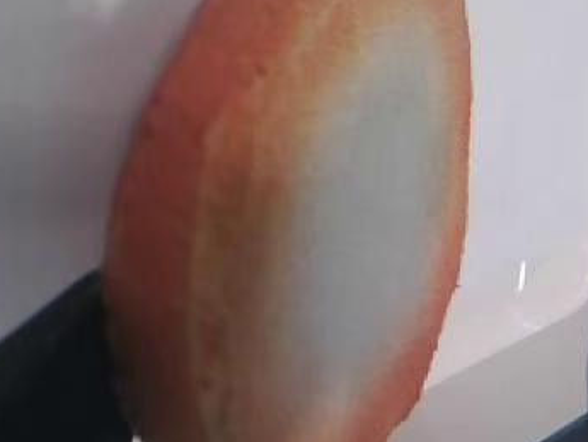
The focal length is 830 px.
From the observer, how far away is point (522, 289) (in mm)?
220

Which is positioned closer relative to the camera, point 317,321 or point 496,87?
point 317,321

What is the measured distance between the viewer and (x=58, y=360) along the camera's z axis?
97 millimetres

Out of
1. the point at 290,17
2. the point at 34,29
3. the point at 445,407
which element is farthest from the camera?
the point at 445,407

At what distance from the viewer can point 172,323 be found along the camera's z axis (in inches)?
4.15

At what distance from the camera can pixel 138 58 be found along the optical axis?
13.9 centimetres

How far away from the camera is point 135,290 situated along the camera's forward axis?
0.354 feet

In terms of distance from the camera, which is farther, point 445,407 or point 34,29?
point 445,407

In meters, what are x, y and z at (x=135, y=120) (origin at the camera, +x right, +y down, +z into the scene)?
(-0.027, -0.017, 0.143)

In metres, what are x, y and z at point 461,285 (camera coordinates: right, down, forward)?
(0.041, 0.016, 0.205)

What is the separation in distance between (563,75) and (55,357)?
145 mm

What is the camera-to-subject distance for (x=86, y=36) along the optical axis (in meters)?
0.13

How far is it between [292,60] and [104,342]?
42mm

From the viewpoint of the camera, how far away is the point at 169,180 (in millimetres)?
105

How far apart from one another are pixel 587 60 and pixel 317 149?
0.390ft

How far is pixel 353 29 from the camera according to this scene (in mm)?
111

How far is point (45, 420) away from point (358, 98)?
0.180 feet

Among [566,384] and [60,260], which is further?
[566,384]

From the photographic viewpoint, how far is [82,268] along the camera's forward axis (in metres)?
0.15

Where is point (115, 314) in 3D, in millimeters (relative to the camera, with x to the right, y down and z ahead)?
(-22, 11, 109)

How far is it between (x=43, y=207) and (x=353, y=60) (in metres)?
0.06

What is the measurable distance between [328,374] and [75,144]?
5.5 cm

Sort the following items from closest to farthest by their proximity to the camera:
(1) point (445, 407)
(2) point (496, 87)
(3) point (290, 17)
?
(3) point (290, 17) → (2) point (496, 87) → (1) point (445, 407)
